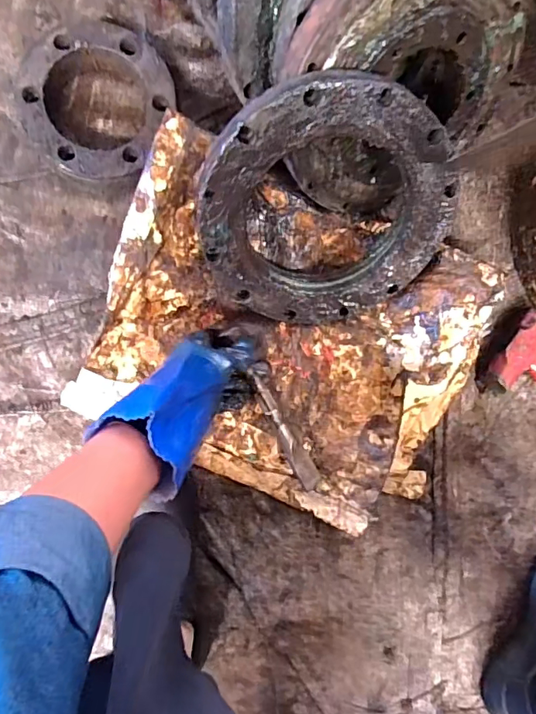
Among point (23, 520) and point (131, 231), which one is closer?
point (23, 520)

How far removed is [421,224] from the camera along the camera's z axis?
0.495 m

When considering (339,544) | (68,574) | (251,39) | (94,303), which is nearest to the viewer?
(68,574)

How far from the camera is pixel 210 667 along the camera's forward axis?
563 mm

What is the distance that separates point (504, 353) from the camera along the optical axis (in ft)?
1.921

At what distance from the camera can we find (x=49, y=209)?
1.758 feet

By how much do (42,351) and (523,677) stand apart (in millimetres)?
665

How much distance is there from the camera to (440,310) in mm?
542

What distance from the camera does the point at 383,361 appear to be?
57.9 cm

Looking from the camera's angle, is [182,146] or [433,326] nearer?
[182,146]

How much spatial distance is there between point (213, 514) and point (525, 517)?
0.395m

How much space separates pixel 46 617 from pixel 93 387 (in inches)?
12.71

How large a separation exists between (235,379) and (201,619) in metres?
0.278

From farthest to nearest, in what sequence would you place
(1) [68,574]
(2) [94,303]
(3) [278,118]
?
(2) [94,303], (3) [278,118], (1) [68,574]

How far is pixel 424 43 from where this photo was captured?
420mm

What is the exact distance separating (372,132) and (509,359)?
32.5 cm

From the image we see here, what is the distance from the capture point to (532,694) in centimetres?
54.6

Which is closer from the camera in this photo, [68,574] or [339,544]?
[68,574]

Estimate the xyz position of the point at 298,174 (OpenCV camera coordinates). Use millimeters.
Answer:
(31, -186, 496)

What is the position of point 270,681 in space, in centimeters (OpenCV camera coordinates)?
(0.3, 38.6, 57.7)

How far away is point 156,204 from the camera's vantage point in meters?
0.483

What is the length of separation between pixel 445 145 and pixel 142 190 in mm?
289

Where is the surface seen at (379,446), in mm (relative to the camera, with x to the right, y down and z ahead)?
(128, 103, 561)
